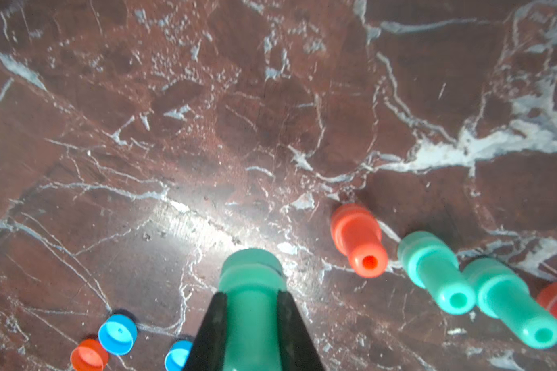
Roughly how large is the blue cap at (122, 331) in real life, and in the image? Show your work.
Actual span ≈ 3.0 cm
Edge pixels: (105, 349), (133, 321)
Apparent span = √((133 - 105)² + (349 - 321)²) = 40 px
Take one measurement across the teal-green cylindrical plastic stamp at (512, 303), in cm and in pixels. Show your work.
Actual span ≈ 2.3 cm
Edge pixels: (499, 318), (527, 287)
Apparent span = √((527 - 499)² + (318 - 287)²) = 42 px
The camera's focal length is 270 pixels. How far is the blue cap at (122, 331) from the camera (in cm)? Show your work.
Depth = focal length × actual span / apparent span = 270 × 3.0 / 40 = 20.2 cm
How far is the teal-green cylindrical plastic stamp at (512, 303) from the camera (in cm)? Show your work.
Depth = focal length × actual span / apparent span = 270 × 2.3 / 42 = 14.8 cm
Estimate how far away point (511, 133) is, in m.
0.147
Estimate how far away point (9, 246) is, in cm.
20.2
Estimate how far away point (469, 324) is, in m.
0.172
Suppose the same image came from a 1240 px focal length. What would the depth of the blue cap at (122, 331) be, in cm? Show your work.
Depth = focal length × actual span / apparent span = 1240 × 3.0 / 40 = 93.0 cm
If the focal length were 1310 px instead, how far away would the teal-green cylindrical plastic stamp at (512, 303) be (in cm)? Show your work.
Depth = focal length × actual span / apparent span = 1310 × 2.3 / 42 = 71.7 cm
